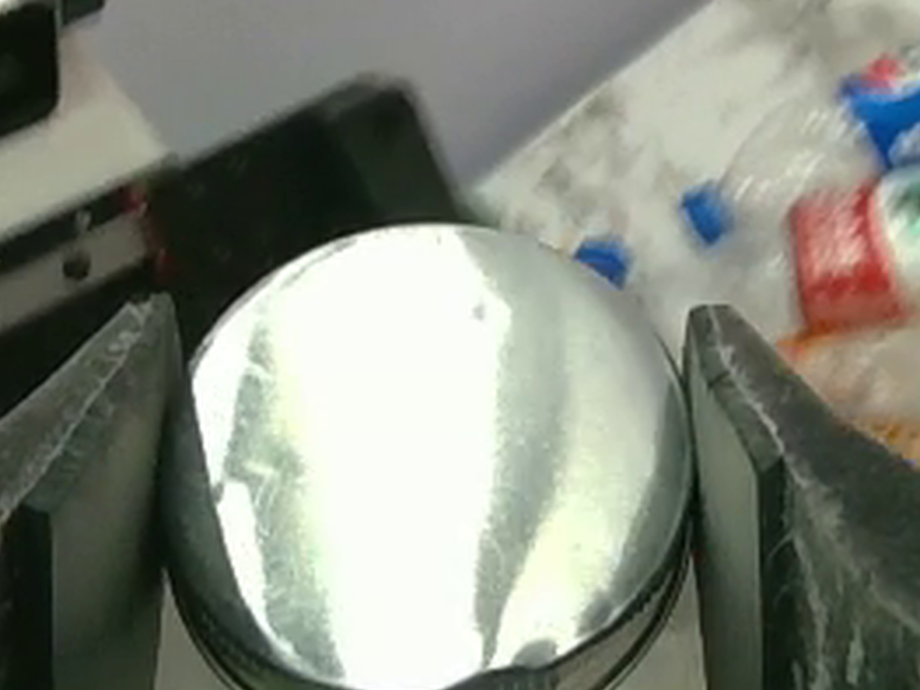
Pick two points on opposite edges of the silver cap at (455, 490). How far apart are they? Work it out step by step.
Actual size ≈ 4.8 cm
Endpoints: (166, 490), (690, 490)
Size in the image = 690 - 166 = 524 px
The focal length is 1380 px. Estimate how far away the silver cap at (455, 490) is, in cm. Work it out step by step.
Distance = focal length × actual size / size in the image = 1380 × 4.8 / 524 = 12.6 cm
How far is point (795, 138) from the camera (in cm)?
68.3
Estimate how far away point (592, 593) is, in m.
0.119
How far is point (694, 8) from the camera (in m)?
0.908
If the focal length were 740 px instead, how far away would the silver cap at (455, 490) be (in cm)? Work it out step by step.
Distance = focal length × actual size / size in the image = 740 × 4.8 / 524 = 6.8 cm
